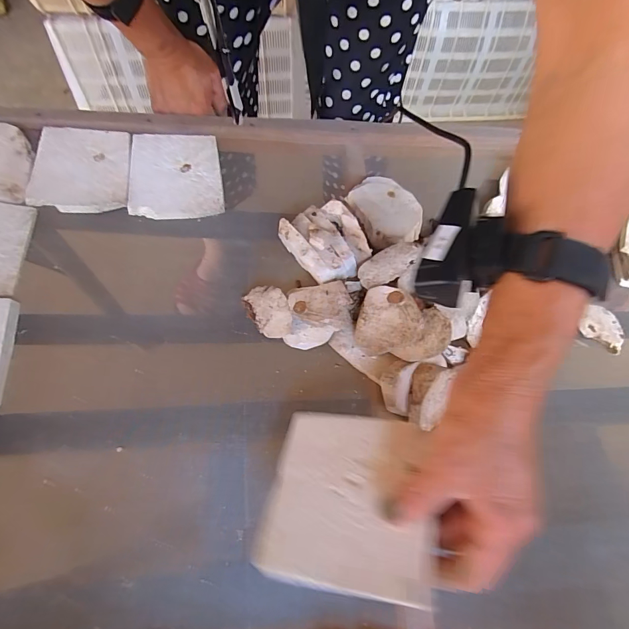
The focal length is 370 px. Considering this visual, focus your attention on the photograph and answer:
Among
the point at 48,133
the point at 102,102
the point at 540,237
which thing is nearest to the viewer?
the point at 540,237

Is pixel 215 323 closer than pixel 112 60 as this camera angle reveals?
Yes

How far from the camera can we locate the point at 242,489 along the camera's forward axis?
1.044 feet

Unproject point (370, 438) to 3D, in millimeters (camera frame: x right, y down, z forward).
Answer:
(42, 93, 275)

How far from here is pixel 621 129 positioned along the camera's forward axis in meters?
0.194

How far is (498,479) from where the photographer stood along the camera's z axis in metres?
0.194

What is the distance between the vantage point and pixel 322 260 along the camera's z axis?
35.0cm

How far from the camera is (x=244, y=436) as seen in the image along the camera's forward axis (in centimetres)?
33.3

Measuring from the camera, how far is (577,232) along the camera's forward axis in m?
0.203

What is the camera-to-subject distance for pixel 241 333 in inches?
14.79

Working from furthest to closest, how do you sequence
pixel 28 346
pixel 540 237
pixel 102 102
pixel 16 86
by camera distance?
pixel 16 86 > pixel 102 102 > pixel 28 346 > pixel 540 237

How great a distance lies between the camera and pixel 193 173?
44.4 cm

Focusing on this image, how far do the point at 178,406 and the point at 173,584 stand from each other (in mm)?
139

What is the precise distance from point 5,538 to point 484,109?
4.638ft

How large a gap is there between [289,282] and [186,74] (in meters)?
0.274

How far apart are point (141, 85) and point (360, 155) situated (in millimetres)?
675

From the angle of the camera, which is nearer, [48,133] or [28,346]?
[28,346]

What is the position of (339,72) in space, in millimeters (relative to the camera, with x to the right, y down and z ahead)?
(31, -300, 472)

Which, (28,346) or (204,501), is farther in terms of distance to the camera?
(28,346)

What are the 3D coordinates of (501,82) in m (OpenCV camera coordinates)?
(0.522, -0.646, 1.060)

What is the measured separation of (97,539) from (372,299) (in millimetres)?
305

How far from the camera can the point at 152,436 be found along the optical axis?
32.7 cm

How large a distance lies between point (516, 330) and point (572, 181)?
8.6cm
